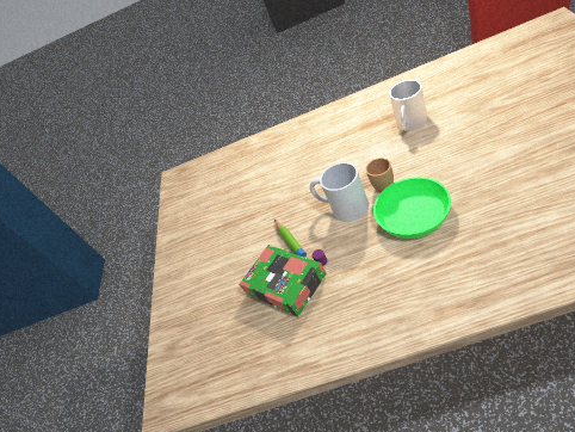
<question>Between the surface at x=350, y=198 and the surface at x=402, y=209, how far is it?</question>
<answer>~0.105 metres</answer>
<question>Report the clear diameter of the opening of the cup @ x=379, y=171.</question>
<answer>~0.045 metres</answer>
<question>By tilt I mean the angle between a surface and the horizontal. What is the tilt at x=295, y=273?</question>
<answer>~0 degrees</answer>
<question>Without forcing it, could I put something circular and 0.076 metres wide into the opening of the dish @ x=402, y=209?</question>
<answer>Yes</answer>
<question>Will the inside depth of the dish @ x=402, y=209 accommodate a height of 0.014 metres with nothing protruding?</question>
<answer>Yes</answer>
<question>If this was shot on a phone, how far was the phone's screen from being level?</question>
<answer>~47 degrees</answer>
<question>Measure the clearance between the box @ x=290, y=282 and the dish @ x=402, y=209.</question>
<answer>~0.128 metres</answer>
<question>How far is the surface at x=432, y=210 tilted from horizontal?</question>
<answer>~0 degrees</answer>
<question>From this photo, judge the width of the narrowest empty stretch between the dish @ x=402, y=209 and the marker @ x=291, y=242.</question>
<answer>~0.146 metres</answer>
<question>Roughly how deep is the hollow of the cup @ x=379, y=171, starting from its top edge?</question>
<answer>~0.052 metres</answer>
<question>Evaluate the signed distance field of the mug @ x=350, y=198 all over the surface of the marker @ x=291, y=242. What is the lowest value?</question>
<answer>~0.085 metres</answer>
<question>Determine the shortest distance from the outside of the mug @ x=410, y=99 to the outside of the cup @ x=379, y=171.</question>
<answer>~0.110 metres</answer>
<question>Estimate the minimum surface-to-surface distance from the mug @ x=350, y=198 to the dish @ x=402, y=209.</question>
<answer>~0.022 metres</answer>
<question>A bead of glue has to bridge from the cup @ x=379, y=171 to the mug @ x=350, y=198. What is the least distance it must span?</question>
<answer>~0.019 metres</answer>
